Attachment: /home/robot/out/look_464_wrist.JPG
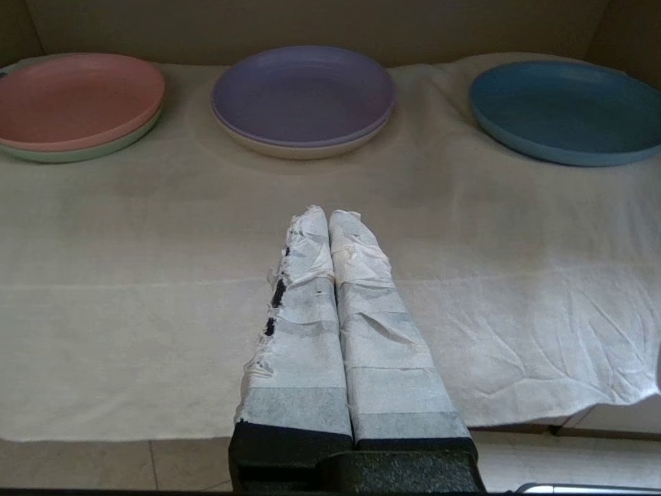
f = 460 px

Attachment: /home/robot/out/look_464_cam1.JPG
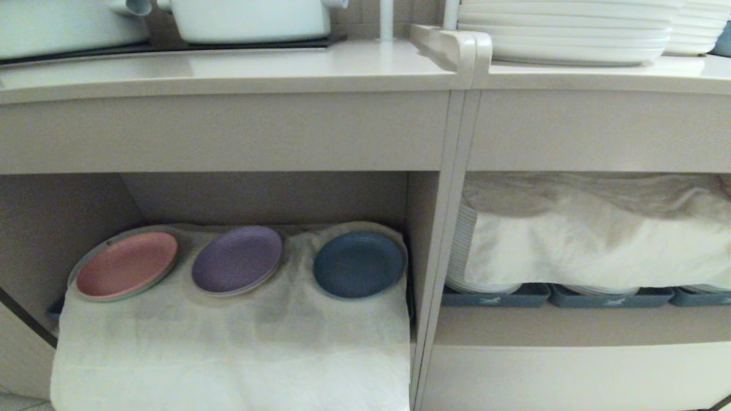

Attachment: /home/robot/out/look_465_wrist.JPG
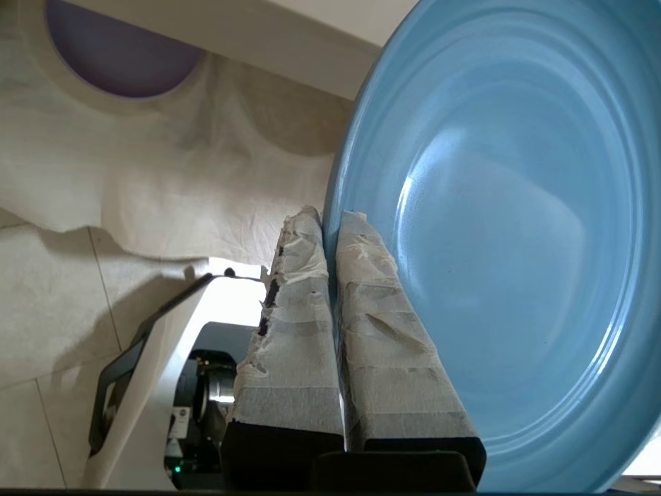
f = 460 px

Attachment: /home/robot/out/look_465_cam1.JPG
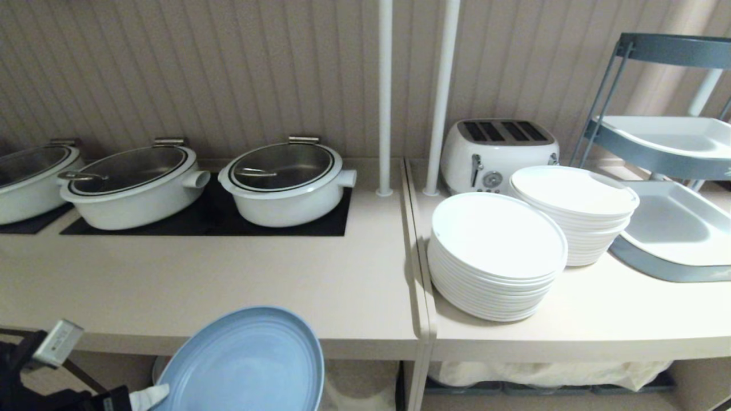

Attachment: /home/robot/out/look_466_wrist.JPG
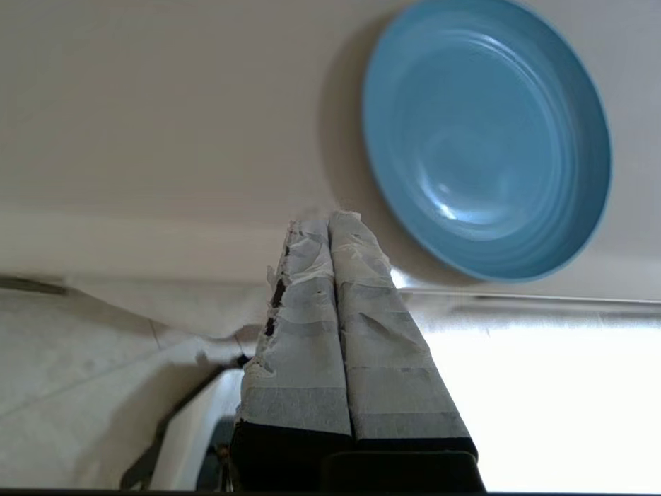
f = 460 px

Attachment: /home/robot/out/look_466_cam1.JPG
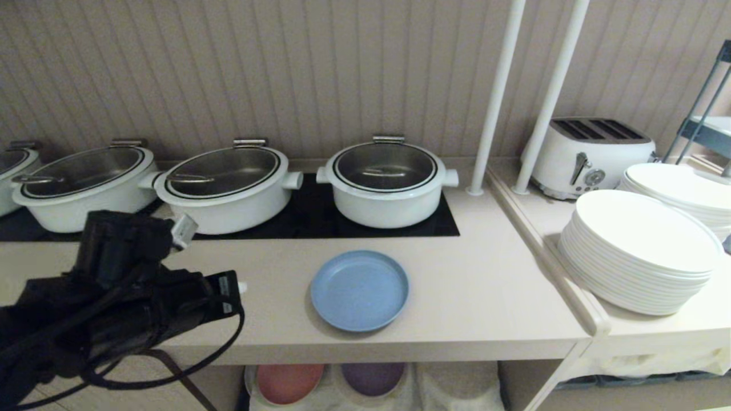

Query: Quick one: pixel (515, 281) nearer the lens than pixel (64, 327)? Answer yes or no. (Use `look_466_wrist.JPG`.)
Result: Yes
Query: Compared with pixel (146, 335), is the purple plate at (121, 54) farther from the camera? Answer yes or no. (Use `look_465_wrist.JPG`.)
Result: No
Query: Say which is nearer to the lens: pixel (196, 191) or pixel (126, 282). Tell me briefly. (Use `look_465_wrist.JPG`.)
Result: That's pixel (196, 191).
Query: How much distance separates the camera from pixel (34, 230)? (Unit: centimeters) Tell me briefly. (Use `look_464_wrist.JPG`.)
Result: The depth is 37.7 cm.
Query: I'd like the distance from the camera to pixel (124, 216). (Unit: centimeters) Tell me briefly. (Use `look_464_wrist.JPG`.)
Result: The depth is 38.9 cm.
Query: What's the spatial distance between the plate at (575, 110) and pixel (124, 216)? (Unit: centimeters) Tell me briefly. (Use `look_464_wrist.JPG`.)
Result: Approximately 48.0 cm.
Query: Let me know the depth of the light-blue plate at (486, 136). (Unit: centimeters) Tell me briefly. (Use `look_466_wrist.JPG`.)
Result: Roughly 32.9 cm from the viewpoint.
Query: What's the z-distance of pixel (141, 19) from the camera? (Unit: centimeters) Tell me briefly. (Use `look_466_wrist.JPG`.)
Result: Approximately 24.4 cm.
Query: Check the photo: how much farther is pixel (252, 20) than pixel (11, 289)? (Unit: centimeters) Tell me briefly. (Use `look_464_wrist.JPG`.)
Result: About 23.6 cm.
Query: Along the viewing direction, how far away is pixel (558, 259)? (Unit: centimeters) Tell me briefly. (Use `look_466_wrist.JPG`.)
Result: I'd estimate 31.6 cm.
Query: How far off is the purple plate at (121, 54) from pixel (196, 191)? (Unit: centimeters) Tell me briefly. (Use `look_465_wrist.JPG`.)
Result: About 19.9 cm, straight-line.
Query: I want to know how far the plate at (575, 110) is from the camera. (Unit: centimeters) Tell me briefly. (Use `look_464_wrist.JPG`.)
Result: Roughly 52.2 cm.
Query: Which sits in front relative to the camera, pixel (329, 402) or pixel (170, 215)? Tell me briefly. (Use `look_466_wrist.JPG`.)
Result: Pixel (329, 402) is closer to the camera.
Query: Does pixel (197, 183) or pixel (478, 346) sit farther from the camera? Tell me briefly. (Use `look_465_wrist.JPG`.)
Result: My answer is pixel (197, 183).
